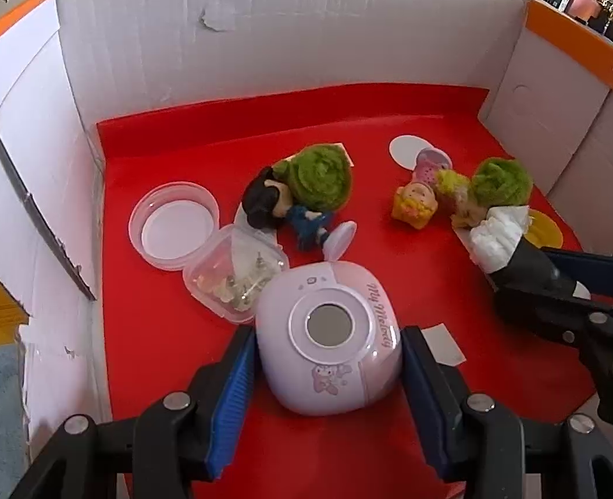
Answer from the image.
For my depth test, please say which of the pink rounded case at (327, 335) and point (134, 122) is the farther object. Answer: That would be point (134, 122).
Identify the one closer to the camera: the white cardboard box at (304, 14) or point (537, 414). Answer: I'd say point (537, 414).
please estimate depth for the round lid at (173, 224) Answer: About 6.0 inches.
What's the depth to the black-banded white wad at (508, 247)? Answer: Maybe 5.4 inches.
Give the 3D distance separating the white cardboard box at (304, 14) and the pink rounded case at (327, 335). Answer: I'd say 5.9 inches.
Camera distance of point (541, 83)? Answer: Roughly 7.1 inches.
